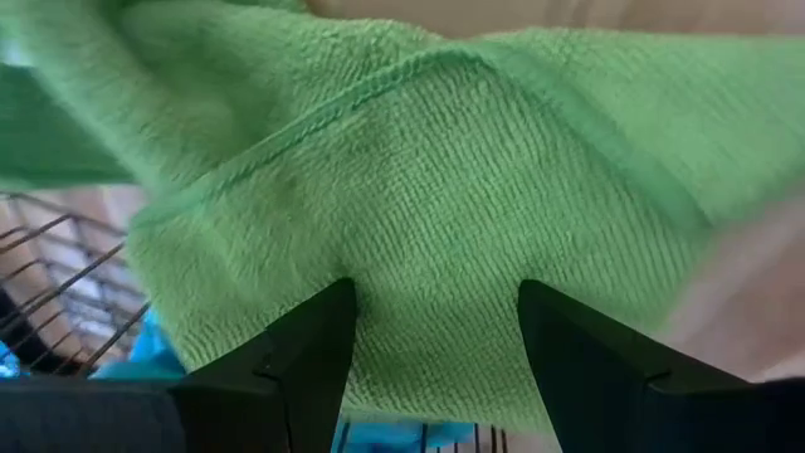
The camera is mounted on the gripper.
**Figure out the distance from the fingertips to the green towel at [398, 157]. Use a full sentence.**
Distance from the claw tips to the green towel at [398, 157] is estimated at 4.0 cm.

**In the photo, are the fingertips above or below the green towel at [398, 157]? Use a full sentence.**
In the photo, the fingertips are below the green towel at [398, 157].

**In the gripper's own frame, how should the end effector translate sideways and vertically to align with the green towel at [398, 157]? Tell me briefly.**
Move 1.2 cm to the left and 3.7 cm up.

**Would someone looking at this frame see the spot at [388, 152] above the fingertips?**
Yes.

